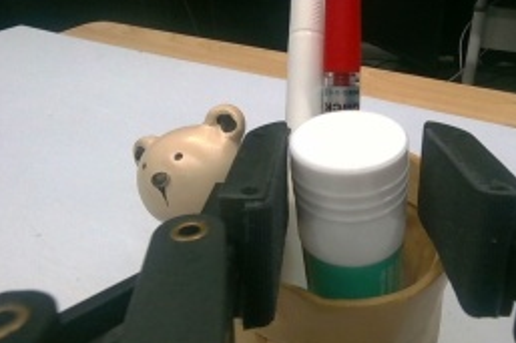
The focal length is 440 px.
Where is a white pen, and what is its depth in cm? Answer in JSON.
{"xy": [306, 41], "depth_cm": 12.9}
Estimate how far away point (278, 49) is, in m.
1.621
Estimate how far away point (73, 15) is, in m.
1.228
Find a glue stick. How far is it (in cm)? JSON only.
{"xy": [350, 199], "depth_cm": 7.4}
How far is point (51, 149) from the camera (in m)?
0.290
